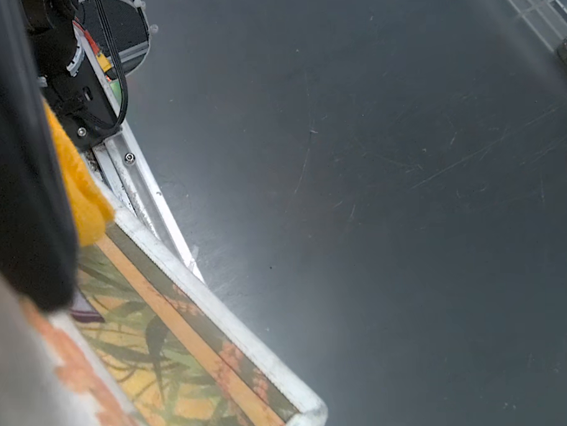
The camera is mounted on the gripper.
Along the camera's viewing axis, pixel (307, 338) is 35.9cm out.
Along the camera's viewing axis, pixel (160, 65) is 40.2cm out.
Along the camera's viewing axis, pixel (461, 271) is 41.8cm out.
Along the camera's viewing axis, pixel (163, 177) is 36.6cm out.
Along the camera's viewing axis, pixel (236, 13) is 44.6cm out.
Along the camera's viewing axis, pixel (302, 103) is 43.2cm out.
